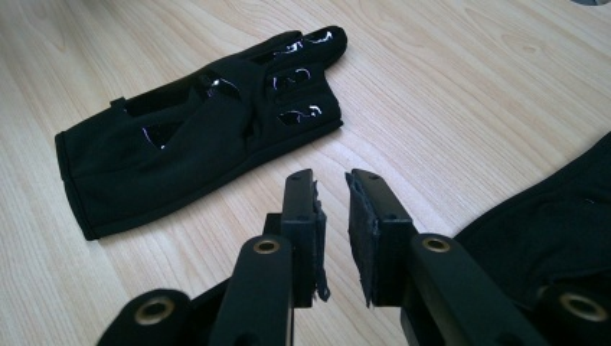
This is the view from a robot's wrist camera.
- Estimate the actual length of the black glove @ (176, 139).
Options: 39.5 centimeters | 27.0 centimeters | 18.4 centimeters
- 18.4 centimeters
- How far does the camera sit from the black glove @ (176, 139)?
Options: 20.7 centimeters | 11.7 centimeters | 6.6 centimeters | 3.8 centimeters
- 20.7 centimeters
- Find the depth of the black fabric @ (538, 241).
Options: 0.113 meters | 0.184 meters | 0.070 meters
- 0.184 meters
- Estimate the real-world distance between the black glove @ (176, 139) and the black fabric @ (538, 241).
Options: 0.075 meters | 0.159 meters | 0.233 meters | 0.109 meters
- 0.233 meters
